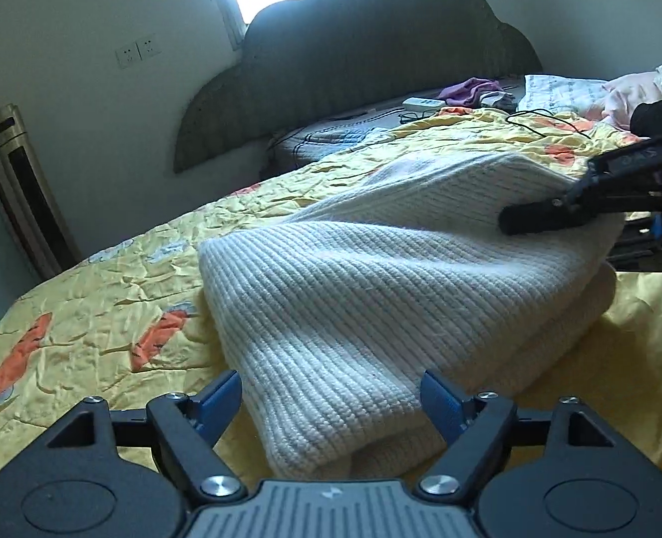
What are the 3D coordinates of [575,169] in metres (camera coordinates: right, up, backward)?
(0.331, 0.139, -0.416)

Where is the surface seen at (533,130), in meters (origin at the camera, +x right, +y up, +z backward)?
(0.370, 0.258, -0.578)

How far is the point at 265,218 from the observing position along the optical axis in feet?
1.74

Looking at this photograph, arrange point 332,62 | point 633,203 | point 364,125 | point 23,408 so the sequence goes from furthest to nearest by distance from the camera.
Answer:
point 332,62 → point 364,125 → point 23,408 → point 633,203

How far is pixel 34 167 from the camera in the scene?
958 millimetres

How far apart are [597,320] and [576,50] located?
7.689ft

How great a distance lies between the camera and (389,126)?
1.04m

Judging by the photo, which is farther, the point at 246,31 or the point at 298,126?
the point at 298,126

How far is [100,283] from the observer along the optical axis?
513 mm

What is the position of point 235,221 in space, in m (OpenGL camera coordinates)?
(-0.147, 0.073, -0.560)

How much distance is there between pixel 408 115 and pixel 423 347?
1.15m

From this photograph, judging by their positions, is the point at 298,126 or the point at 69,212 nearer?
the point at 69,212

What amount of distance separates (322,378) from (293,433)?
0.03m

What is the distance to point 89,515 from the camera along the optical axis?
0.04 m

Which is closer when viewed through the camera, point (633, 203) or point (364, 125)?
point (633, 203)

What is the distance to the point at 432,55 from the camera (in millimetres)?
1573

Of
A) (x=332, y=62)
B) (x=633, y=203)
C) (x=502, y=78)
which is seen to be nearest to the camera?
(x=633, y=203)

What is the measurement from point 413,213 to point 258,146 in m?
1.36

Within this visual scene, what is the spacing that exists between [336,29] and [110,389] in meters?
1.59

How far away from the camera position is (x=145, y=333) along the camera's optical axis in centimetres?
34.2

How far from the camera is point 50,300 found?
519 millimetres

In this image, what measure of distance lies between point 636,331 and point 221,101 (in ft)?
4.88

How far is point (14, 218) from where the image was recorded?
43.70 inches
